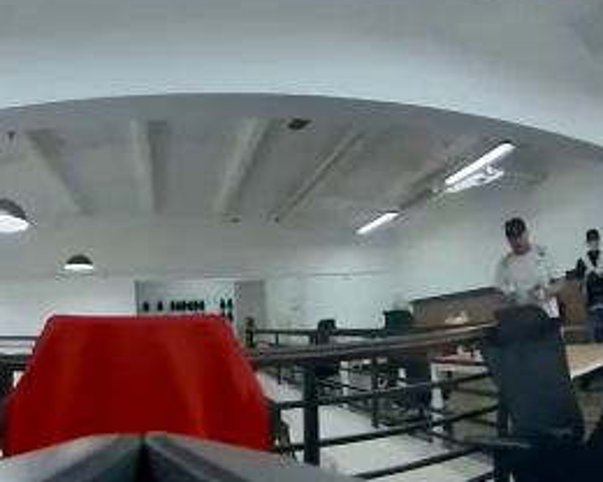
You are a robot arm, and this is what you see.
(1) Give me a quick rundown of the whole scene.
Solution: It's a bright indoor space with white walls, a beamed ceiling and a mix of pendant and tube lights. A big red object fills the lower left in front of a dark metal railing, with dark office chairs and a table beyond it. Two people in dark caps are standing on the right side.
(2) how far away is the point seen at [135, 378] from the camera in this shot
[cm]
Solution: about 42 cm
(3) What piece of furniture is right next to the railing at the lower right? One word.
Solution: Chair
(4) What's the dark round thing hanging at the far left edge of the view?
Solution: It's a pendant lamp with a dark dome shade.
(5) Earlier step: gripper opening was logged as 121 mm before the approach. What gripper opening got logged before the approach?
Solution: 121 mm
